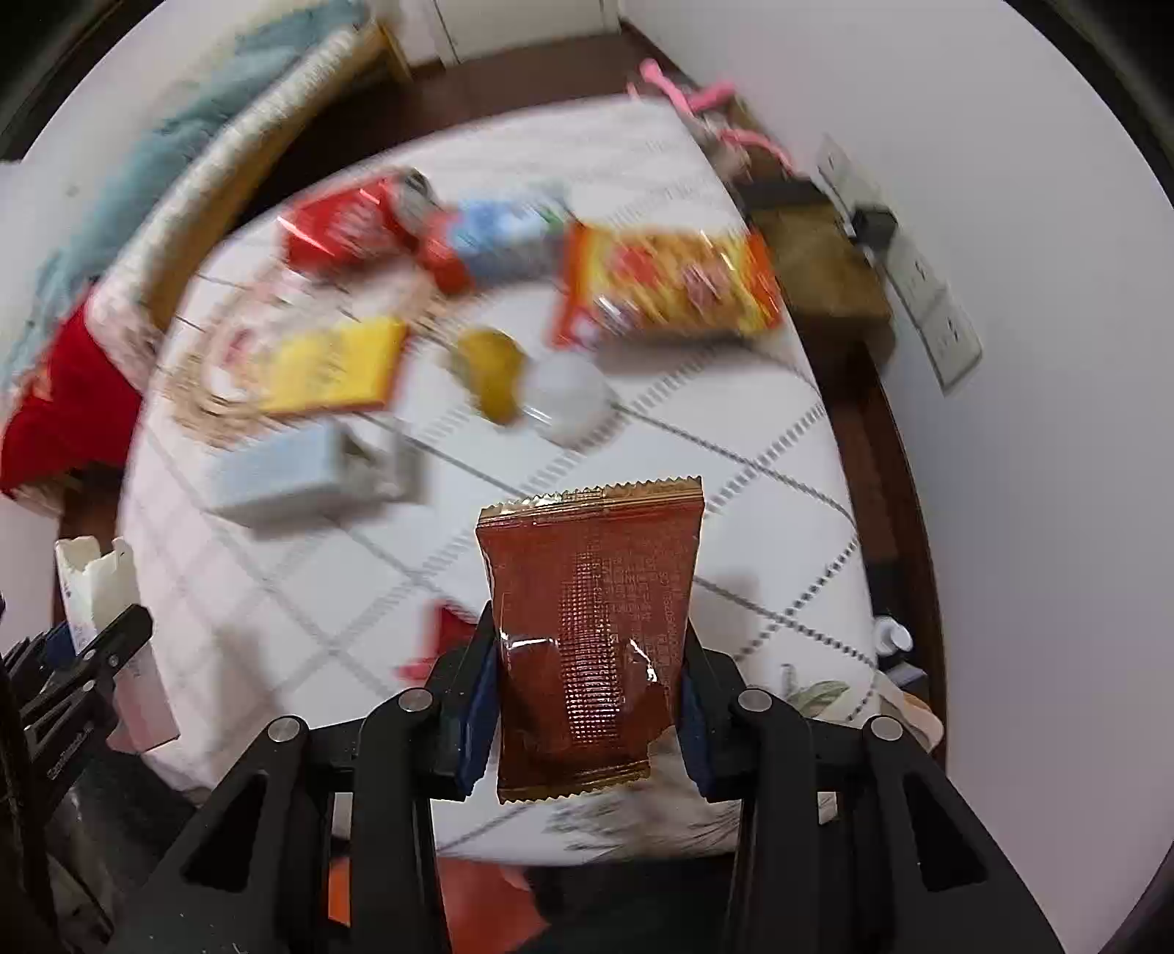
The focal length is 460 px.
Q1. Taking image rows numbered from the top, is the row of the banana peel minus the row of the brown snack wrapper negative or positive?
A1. negative

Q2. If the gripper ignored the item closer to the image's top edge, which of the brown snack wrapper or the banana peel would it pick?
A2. the brown snack wrapper

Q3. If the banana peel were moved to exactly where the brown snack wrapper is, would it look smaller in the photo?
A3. no

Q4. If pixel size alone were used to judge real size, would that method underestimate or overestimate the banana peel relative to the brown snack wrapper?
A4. underestimate

